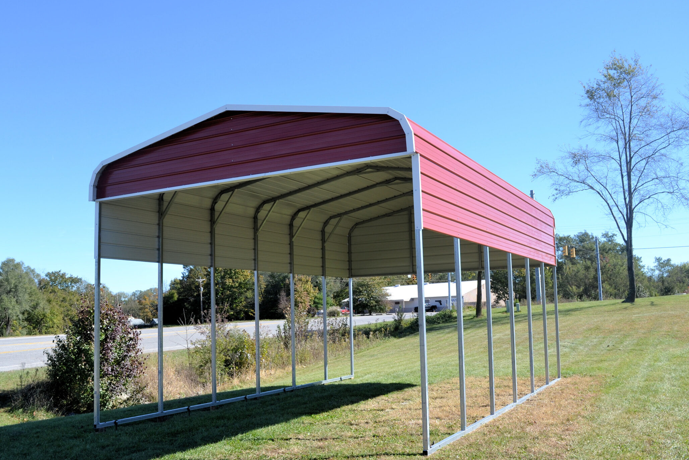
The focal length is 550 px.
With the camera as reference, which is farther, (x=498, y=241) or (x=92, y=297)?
(x=92, y=297)

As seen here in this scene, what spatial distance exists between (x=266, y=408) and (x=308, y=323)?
11030 mm

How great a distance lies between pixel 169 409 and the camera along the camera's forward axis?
9836 mm

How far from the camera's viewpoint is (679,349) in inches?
600

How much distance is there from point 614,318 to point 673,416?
17.3 metres

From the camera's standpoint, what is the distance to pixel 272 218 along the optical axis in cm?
1157

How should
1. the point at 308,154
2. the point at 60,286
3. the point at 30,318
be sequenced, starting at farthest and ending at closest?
the point at 60,286
the point at 30,318
the point at 308,154

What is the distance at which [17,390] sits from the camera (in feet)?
40.2

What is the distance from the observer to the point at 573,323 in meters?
23.6

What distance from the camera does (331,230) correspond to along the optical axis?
1308cm

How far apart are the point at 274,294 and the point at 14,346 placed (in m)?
24.9

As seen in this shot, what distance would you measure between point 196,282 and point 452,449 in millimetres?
36977

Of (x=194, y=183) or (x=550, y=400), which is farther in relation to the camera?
(x=550, y=400)

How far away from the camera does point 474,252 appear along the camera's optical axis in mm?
12935

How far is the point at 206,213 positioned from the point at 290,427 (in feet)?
14.5

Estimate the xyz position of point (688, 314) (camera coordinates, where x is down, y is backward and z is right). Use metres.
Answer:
(3.32, -22.14, 13.46)

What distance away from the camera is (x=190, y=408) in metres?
9.63

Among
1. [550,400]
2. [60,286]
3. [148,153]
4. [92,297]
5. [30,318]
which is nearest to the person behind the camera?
[148,153]

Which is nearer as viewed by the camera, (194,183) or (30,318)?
(194,183)

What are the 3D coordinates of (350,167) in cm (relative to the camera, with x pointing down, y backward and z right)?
(-100, -881, 8)

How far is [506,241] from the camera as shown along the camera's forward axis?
9384 millimetres

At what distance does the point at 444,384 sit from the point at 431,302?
6458 centimetres

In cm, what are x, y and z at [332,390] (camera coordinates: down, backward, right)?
(332, -1123, -24)
